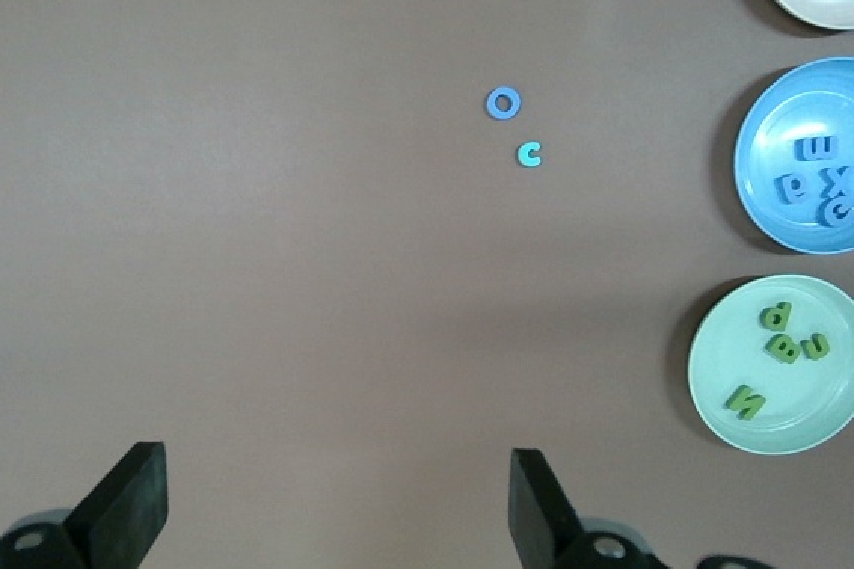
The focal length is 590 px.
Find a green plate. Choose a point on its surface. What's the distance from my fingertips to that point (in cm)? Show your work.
Where the fingertips would meet: at (339, 476), depth ≈ 16.4 cm
Green plate: at (791, 406), depth ≈ 64.0 cm
Forward = object depth - fingertip depth = 64.0 - 16.4 = 47.6 cm
Right of the fingertips ≈ 46.9 cm
Down from the fingertips ≈ 10.5 cm
Distance = √(forward² + right² + down²) = √(47.6² + 46.9² + 10.5²) = 67.6 cm
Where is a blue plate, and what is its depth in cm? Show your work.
Pixel: (795, 142)
Edges: (794, 70), (794, 249)
Apparent span = 249 - 70 = 179 px
Physical span ≈ 18.3 cm
Depth = focal length · physical span / apparent span = 590 · 18.3 / 179 = 60.3 cm
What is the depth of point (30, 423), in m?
0.649
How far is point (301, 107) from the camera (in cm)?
60.8
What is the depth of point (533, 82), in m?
0.605
